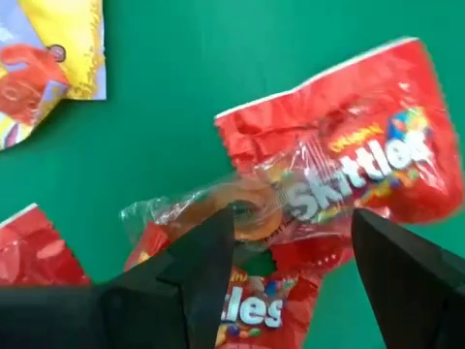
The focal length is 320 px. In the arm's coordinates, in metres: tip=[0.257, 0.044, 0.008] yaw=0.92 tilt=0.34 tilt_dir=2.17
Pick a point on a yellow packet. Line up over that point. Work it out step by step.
Yellow packet: at (25, 63)
Spot straight below the gripper: (289, 223)
Gap right in the image ~ -0.085 m
Gap up in the image ~ 0.052 m
Image right, in the arm's axes = (cos(yaw), sin(yaw)) = (cos(0.92), sin(0.92)) = (0.606, 0.796)
Image up, in the arm's axes = (-sin(yaw), cos(yaw)) = (-0.796, 0.606)
Move = gap right * image right + gap up * image up = -0.085 * (0.606, 0.796) + 0.052 * (-0.796, 0.606) = (-0.093, -0.036) m
Goal = tip + move = (0.257, 0.044) + (-0.093, -0.036) = (0.164, 0.008) m
Distance to move = sqrt((-0.093)**2 + (-0.036)**2) = 0.100 m
Lined up to begin with (within 0.02 m)? 0.100 >= 0.02, so no
